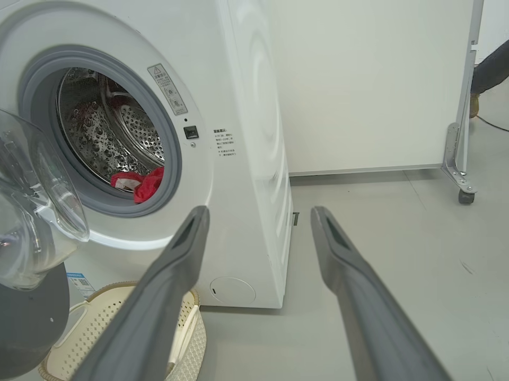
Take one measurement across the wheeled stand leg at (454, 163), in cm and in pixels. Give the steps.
True span: about 25.7 cm
Opposite edges: (447, 133), (465, 204)
Span in the image = sqrt((465 - 447)^2 + (204 - 133)^2) = 73 px
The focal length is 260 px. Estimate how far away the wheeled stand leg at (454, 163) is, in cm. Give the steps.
Depth = focal length * true span / span in the image = 260 * 25.7 / 73 = 91.5 cm
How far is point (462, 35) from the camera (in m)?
0.736
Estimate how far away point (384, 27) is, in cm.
76.6
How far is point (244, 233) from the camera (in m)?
0.512
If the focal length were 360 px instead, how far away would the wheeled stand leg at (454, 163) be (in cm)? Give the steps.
Depth = focal length * true span / span in the image = 360 * 25.7 / 73 = 126.7 cm
